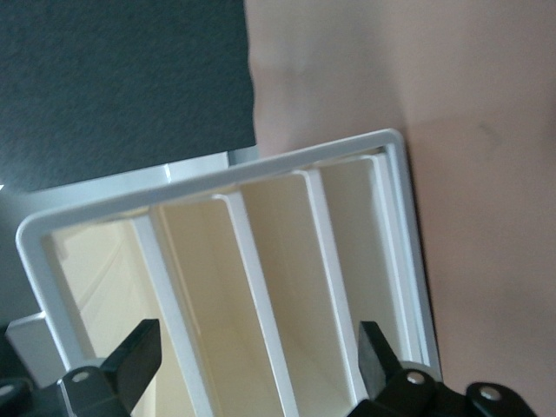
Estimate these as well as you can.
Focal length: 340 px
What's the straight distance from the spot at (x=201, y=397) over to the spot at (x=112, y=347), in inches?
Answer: 3.9 inches
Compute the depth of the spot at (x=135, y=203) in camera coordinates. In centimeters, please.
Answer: 22.1 centimeters
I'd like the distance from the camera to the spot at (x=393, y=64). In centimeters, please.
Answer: 28.5 centimeters
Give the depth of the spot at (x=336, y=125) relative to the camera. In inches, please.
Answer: 15.6 inches
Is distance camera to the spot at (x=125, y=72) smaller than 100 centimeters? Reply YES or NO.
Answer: NO
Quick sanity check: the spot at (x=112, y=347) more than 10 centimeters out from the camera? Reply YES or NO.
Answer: YES
